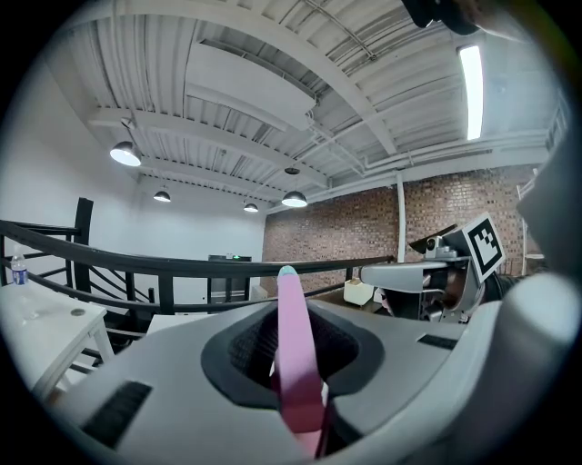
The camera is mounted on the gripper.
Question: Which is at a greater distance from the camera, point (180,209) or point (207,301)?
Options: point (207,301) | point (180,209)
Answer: point (207,301)

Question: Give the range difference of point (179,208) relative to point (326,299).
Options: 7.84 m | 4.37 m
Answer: 4.37 m

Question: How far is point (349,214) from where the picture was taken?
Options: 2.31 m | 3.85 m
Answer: 3.85 m

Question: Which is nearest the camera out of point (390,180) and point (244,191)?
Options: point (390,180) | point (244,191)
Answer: point (390,180)

